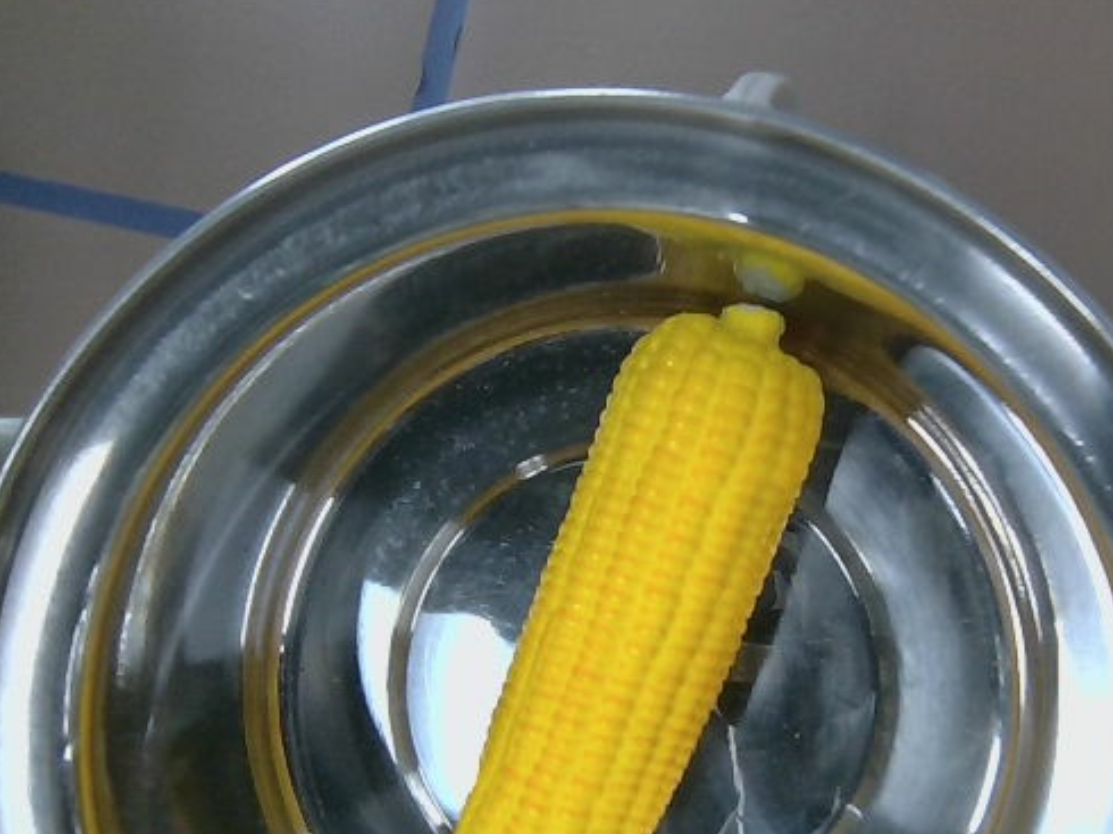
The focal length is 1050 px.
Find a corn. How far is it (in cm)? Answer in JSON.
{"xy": [684, 496], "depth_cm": 22.8}
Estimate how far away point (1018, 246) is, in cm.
18.5
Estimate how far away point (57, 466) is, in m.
0.19
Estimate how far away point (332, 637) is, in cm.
27.2
